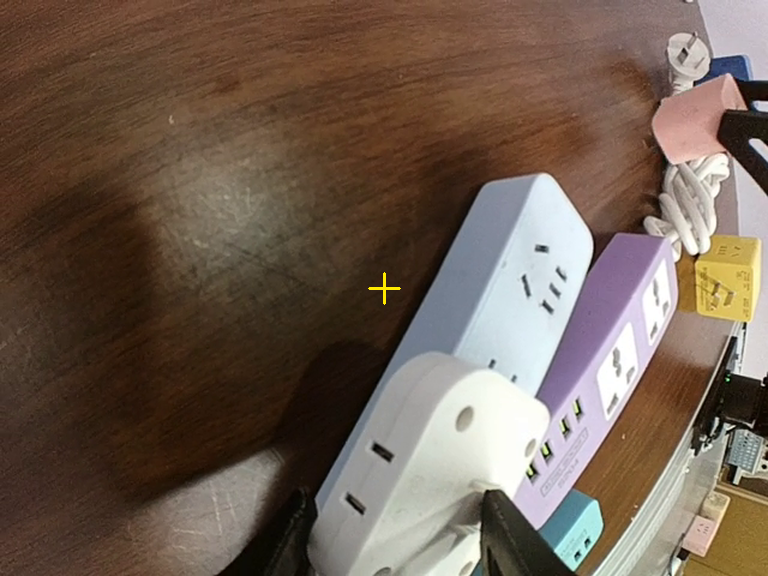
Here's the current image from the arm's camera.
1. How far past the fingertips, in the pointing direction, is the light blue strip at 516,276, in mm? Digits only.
44
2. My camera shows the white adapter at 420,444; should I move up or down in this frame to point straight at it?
up
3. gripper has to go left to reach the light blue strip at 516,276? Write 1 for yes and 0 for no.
0
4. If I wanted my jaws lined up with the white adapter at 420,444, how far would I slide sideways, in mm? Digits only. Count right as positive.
4
